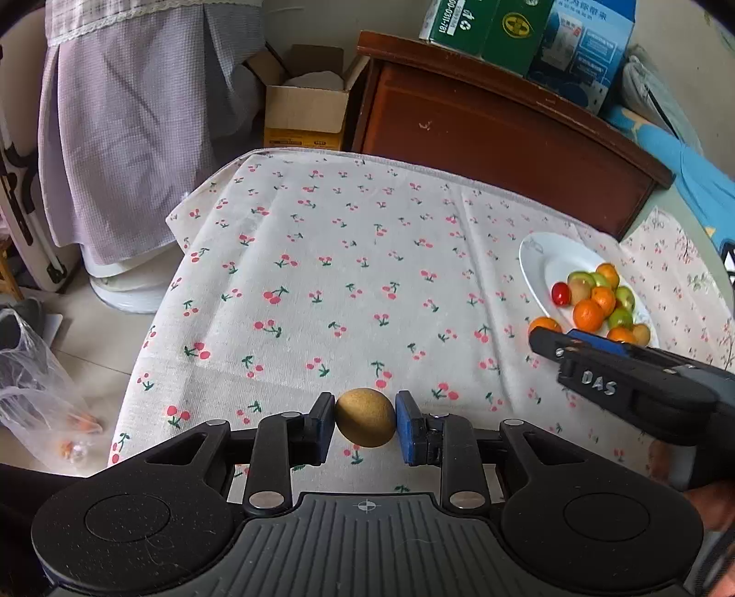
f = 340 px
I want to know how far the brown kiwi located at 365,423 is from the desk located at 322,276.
I'd say 146 mm.
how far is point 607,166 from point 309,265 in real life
433 mm or so.
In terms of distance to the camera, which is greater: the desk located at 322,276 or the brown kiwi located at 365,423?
The desk sits farther back.
